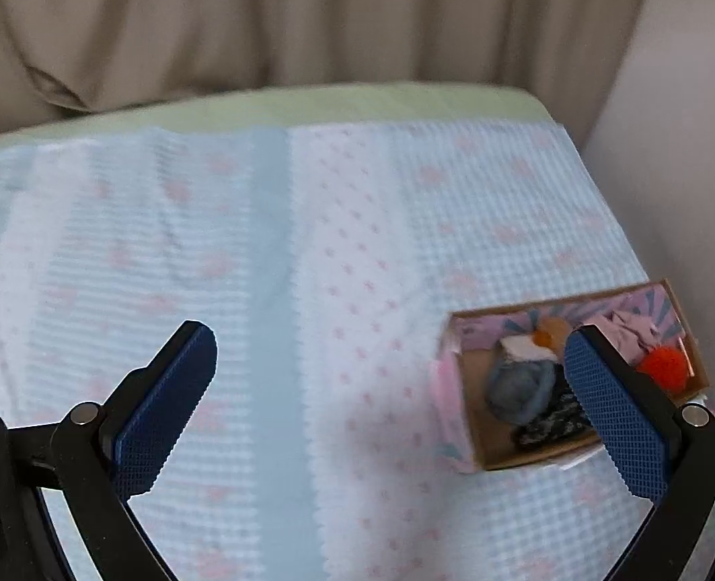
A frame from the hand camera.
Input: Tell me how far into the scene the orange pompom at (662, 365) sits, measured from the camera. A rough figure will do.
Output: 40 cm.
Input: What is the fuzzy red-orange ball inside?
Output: a cardboard box
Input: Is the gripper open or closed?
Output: open
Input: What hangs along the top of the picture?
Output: a brown curtain
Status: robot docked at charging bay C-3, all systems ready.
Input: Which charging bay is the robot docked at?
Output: C-3
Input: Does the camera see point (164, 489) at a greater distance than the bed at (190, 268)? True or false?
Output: False.
